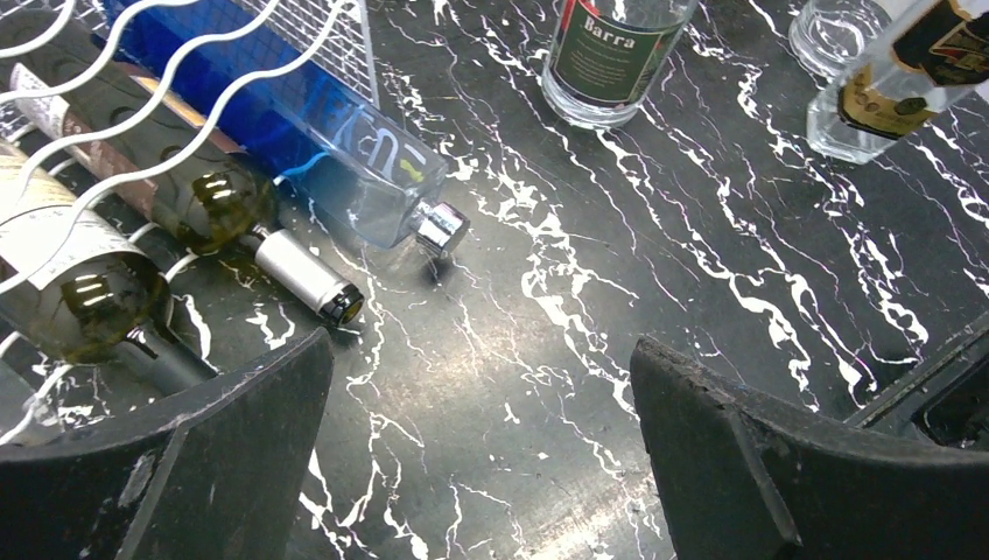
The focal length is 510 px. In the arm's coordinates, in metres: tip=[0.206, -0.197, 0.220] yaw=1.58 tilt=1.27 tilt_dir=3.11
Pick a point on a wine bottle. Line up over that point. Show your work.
Wine bottle: pixel (211, 198)
Going straight down, the gripper lands at: (441, 428)
Gap right in the image ≈ -0.149 m
Gap up in the image ≈ 0.125 m
Image right, in the arm's axes = (cos(yaw), sin(yaw)) = (cos(1.58), sin(1.58)) = (-0.009, 1.000)
Image up, in the arm's axes = (-sin(yaw), cos(yaw)) = (-1.000, -0.009)
Move = gap right · image right + gap up · image up = -0.149 · (-0.009, 1.000) + 0.125 · (-1.000, -0.009) = (-0.124, -0.150) m
Goal = tip + move = (0.206, -0.197) + (-0.124, -0.150) = (0.082, -0.347) m
Distance to move = √((-0.124)² + (-0.150)²) = 0.195 m
Lined up already (within 0.02 m)? 0.195 ≥ 0.02, so no
